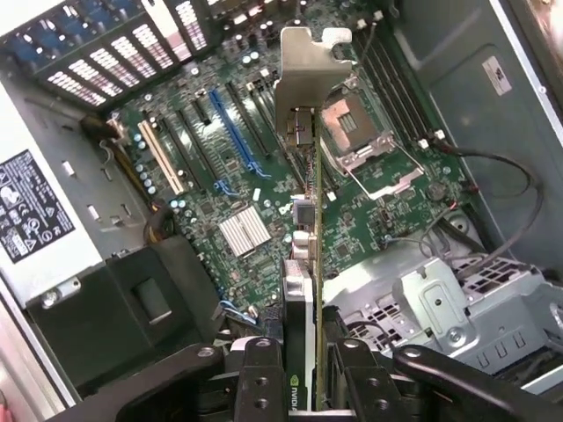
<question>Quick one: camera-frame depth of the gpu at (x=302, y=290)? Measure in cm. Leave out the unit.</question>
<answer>13.7</answer>
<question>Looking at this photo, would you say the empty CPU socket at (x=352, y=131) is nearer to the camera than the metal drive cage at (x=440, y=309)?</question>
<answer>No.</answer>
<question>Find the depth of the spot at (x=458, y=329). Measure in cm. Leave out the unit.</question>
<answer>31.5</answer>
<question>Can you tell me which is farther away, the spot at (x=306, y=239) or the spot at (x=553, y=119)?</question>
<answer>spot at (x=553, y=119)</answer>
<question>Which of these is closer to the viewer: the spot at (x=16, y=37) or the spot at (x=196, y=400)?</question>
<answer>spot at (x=196, y=400)</answer>
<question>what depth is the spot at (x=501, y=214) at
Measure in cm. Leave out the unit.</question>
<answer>36.6</answer>
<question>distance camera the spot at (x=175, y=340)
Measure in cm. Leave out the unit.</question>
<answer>25.8</answer>
